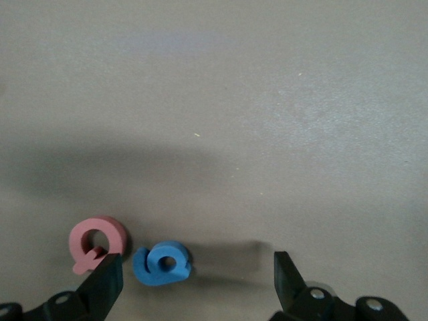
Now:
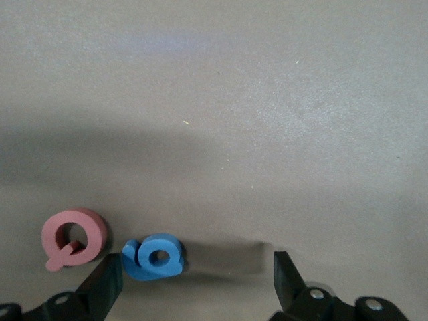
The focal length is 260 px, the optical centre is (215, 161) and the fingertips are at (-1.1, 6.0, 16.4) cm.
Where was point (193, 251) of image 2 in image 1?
[201, 257]
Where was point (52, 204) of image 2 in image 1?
[78, 212]
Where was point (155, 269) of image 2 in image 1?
[163, 275]
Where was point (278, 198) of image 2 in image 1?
[287, 204]
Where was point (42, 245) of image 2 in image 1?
[69, 250]
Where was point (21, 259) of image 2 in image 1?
[51, 263]
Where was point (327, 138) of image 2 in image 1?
[332, 144]
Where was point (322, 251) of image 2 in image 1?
[333, 256]
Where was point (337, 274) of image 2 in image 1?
[350, 279]
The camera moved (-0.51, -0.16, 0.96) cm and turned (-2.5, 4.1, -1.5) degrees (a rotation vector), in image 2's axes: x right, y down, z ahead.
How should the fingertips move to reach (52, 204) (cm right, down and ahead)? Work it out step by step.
Match in image 1: (78, 212)
Lens distortion: small
With the camera's turn undone = (78, 212) rotated by (2.5, -4.1, 1.5) degrees = (53, 198)
Disparity in y = 198 − 204 = -6 px, too small to triangulate
Estimated depth ≈ 14.6 cm
Right of the camera = (x − centre x) × depth / focal length = (52 − 215) × 14.6 / 260 = -9.2 cm
Down from the camera = (y − centre y) × depth / focal length = (204 − 161) × 14.6 / 260 = 2.4 cm
Offset = (right, down, depth) − fingertips = (-9.2, 2.4, 14.6) − (-1.1, 6.0, 16.4) = (-8.1, -3.6, -1.8) cm
Between the fingers? no
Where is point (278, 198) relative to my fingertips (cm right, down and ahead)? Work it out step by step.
Match in image 1: (287, 204)
Lens distortion: small
With the camera's turn undone = (287, 204) rotated by (2.5, -4.1, 1.5) degrees = (266, 193)
Disparity in x = 266 − 278 = -12 px
Pixels from centre = 266 − 215 = 51 px
Depth = (focal length × move right − pixels from centre × move ahead) / disparity = (260 × (-0.51) − 51 × 0.96) / (-12) = (-132.6 − 48.96) / (-12) = -181.56 / (-12) = 15.1 cm
Right of the camera = (x − centre x) × depth / focal length = (278 − 215) × 15.1 / 260 = 3.7 cm
Down from the camera = (y − centre y) × depth / focal length = (198 − 161) × 15.1 / 260 = 2.1 cm
Offset = (right, down, depth) − fingertips = (3.7, 2.1, 15.1) − (-1.1, 6.0, 16.4) = (4.8, -3.9, -1.3) cm
Between the fingers? no
